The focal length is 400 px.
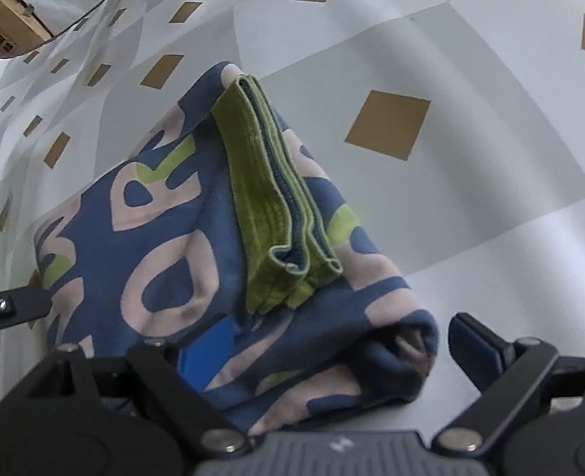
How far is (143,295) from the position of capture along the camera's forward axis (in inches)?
8.85

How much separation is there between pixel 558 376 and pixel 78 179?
40.9cm

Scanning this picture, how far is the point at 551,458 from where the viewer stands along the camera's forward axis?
45mm

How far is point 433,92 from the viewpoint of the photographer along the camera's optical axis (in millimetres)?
223

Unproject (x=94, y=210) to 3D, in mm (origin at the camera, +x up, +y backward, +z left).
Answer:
(19, -262, 142)

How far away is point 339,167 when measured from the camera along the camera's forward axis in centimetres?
23.1

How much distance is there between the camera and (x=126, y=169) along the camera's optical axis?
0.27 meters

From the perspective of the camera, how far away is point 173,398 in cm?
7.3

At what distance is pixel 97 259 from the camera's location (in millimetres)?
244

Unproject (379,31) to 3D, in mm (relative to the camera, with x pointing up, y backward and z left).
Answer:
(153, -264, -61)

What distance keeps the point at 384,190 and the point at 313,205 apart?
0.04m

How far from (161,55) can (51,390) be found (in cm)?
39.0

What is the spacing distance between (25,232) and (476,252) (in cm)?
44.2

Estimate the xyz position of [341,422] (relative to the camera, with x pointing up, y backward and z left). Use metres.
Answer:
(-0.086, -0.173, -0.021)

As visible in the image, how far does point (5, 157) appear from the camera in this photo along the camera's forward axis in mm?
562

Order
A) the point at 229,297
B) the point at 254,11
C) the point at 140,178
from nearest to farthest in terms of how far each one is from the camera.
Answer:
the point at 229,297 → the point at 140,178 → the point at 254,11

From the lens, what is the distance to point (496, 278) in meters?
0.17

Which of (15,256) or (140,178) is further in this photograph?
(15,256)

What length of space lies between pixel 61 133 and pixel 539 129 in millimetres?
492

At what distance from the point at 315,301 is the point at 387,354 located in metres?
0.04

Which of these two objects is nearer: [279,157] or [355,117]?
[279,157]

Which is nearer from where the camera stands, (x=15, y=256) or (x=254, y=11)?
(x=254, y=11)

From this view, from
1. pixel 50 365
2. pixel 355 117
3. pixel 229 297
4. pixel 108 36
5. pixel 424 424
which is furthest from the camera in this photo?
pixel 108 36
